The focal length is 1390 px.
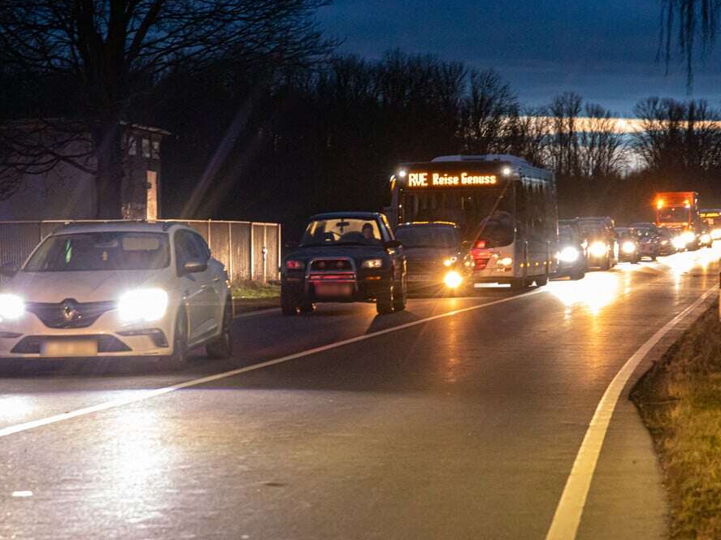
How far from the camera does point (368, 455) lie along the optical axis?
31.0 feet

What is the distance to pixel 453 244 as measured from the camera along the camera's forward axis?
32.5 m

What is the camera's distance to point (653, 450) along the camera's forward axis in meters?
9.70

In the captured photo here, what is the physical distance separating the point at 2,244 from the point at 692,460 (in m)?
19.4

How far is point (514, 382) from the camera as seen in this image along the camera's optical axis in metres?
14.2

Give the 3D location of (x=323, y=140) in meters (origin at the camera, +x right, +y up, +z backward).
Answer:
(-2.07, 7.38, -78.65)

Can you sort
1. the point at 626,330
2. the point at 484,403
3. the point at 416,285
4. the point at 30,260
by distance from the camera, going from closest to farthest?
the point at 484,403 < the point at 30,260 < the point at 626,330 < the point at 416,285

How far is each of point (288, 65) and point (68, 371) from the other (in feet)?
61.2

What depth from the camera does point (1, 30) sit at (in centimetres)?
3040

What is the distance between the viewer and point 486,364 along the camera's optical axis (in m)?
16.0

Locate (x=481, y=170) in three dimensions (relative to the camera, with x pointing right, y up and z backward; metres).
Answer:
(3.06, 2.51, -35.01)

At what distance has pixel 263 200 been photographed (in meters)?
73.5

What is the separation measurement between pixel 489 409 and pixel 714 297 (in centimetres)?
2091

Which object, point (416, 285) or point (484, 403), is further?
point (416, 285)

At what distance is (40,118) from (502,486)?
87.1 ft

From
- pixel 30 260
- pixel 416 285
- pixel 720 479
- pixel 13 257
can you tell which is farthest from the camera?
pixel 416 285

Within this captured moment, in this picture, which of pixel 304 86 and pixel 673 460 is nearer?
pixel 673 460

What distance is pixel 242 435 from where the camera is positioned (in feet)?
33.9

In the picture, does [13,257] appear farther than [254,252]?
No

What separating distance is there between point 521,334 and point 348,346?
3.25m

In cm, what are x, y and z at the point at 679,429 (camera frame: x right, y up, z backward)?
(237, -118, -1026)

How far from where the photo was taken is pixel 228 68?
107 ft

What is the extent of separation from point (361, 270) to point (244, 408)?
1279cm
